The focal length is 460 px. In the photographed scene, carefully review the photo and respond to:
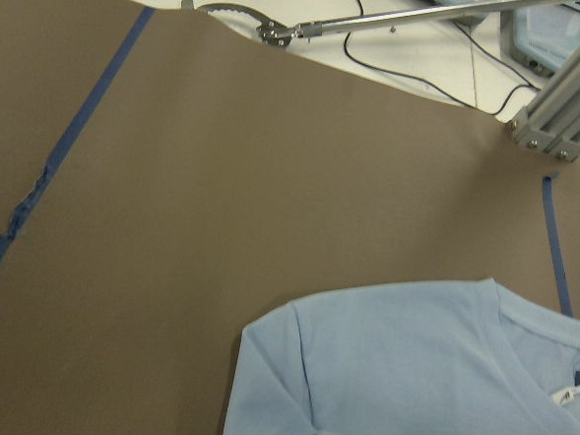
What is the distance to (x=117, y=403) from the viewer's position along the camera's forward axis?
9.66 inches

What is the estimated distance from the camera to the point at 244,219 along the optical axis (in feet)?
1.097

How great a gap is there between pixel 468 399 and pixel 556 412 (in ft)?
0.216

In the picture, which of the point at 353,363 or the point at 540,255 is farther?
the point at 540,255

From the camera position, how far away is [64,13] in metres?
0.416

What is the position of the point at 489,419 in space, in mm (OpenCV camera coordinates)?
(128, 129, 290)

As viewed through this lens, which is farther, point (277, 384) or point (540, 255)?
point (540, 255)

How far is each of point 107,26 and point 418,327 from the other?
1.225 ft

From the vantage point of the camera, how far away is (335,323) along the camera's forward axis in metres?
0.304

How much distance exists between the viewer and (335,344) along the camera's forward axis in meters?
0.295

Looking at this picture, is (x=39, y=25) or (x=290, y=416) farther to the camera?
(x=39, y=25)

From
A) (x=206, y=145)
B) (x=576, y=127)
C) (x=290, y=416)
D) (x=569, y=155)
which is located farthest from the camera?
(x=569, y=155)

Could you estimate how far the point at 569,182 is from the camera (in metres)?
0.444

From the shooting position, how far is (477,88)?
702 mm

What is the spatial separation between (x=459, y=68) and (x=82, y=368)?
685 mm

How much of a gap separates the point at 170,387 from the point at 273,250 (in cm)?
11.3

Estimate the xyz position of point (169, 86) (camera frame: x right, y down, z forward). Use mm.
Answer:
(-103, -113, 395)

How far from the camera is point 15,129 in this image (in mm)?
332

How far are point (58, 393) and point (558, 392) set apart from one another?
31.8 centimetres

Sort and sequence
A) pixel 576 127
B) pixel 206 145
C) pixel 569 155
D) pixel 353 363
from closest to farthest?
pixel 353 363
pixel 206 145
pixel 576 127
pixel 569 155

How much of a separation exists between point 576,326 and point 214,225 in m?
0.287

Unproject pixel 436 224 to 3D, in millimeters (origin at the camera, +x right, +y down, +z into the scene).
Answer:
(121, 6, 377)

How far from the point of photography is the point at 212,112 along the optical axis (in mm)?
389
